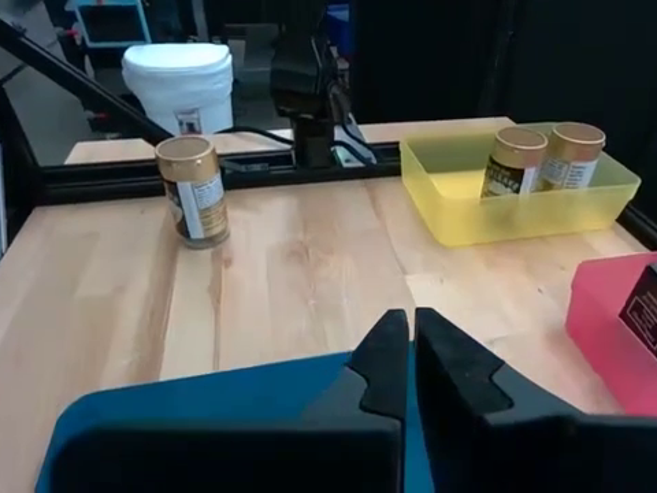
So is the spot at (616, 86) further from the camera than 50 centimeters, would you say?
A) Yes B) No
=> A)
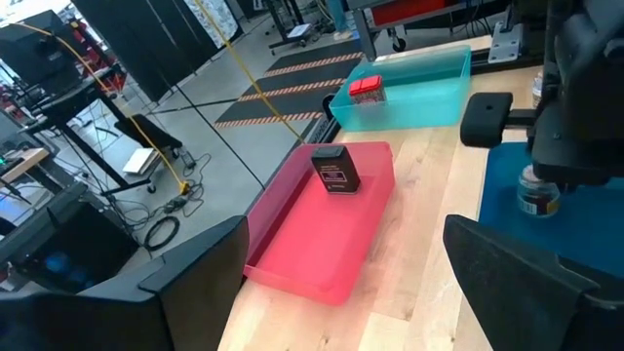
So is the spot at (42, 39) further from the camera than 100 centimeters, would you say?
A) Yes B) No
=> A)
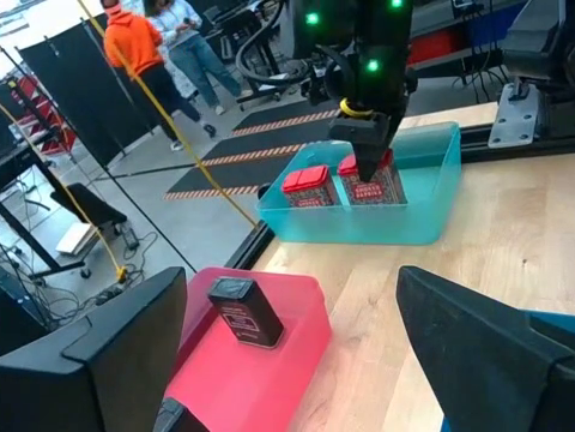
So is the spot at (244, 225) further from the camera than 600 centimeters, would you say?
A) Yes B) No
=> B)
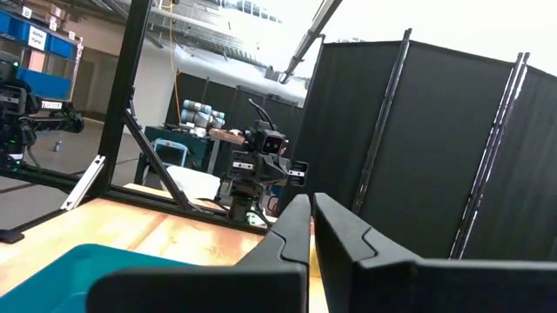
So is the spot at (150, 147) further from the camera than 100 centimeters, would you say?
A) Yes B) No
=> B)
